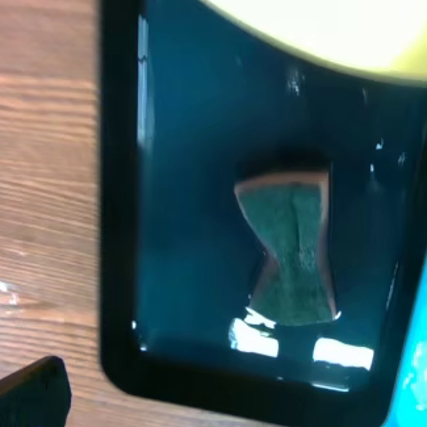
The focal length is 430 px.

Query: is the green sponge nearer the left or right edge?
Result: Right
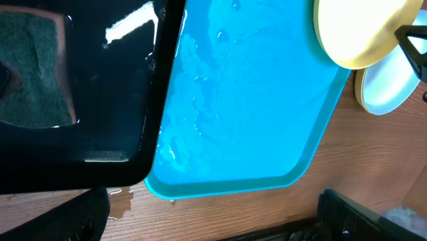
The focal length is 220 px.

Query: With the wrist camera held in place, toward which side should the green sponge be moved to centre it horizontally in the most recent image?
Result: Right
